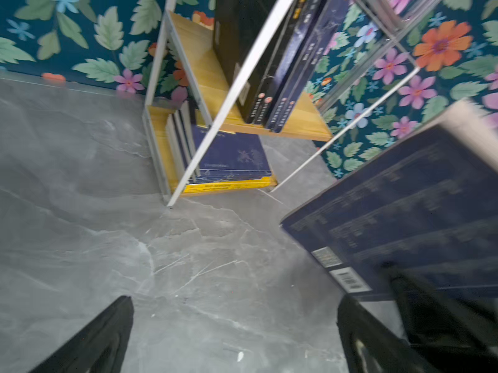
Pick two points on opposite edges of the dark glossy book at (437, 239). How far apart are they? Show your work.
Real span ~ 13.4 cm
Endpoints: (380, 154), (475, 296)
Span in pixels = sqrt((475 - 380)**2 + (296 - 154)**2) = 171 px
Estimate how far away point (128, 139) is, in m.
0.411
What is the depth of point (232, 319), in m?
0.354
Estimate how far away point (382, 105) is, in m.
0.732
